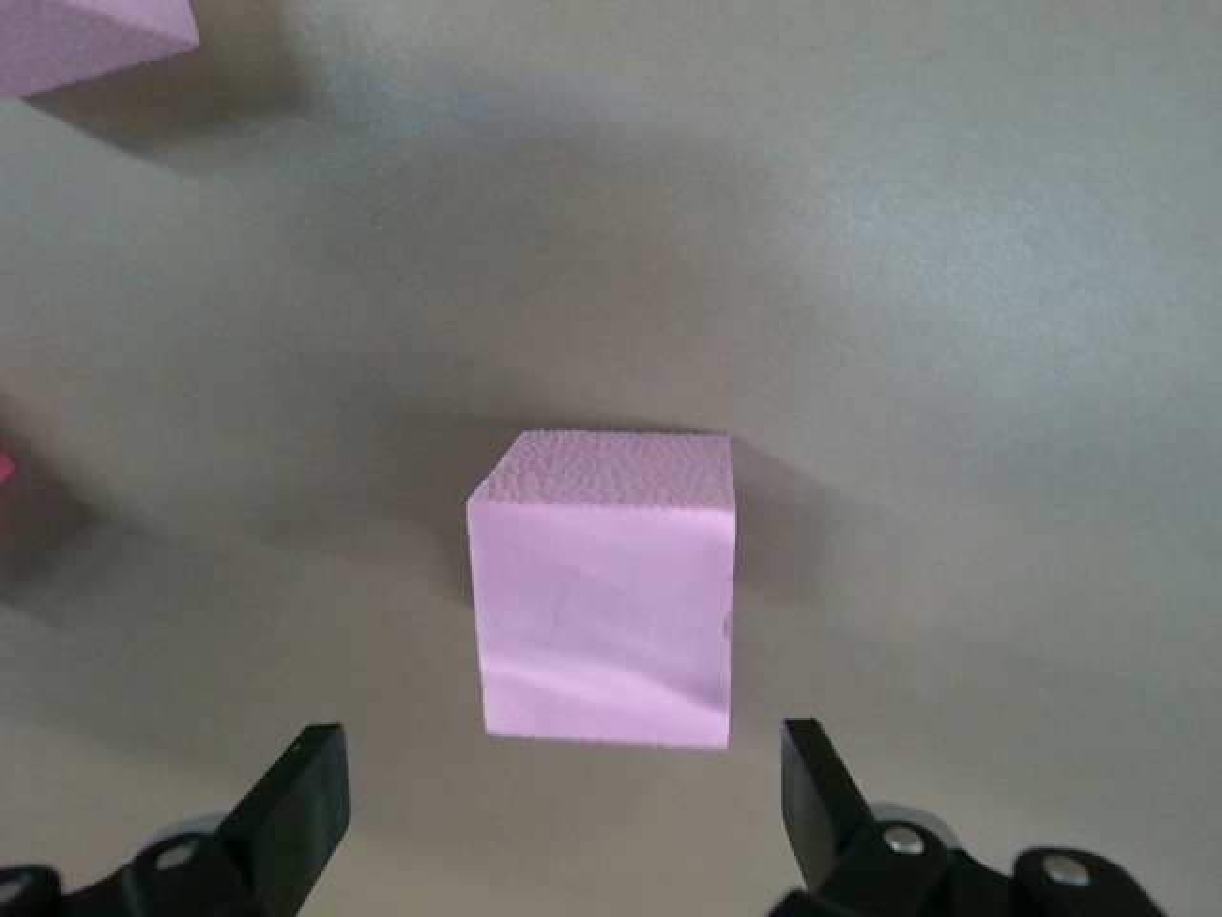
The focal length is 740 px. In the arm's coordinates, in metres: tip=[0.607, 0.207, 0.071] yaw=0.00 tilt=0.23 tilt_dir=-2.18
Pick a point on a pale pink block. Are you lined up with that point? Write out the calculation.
Pale pink block: at (58, 42)
Spot straight below the gripper: (575, 701)
Offset right in the picture ~ -0.128 m
Offset up in the picture ~ 0.150 m
Picture right, in the arm's axes = (cos(yaw), sin(yaw)) = (cos(0.00), sin(0.00)) = (1.000, 0.000)
Picture up, in the arm's axes = (-sin(yaw), cos(yaw)) = (0.000, 1.000)
Move = offset right * picture right + offset up * picture up = -0.128 * (1.000, 0.000) + 0.150 * (0.000, 1.000) = (-0.128, 0.150) m
Target = tip + move = (0.607, 0.207) + (-0.128, 0.150) = (0.479, 0.357) m
Length of the move = sqrt((-0.128)**2 + 0.150**2) = 0.197 m
Lined up (within 0.02 m)? 0.197 >= 0.02, so no
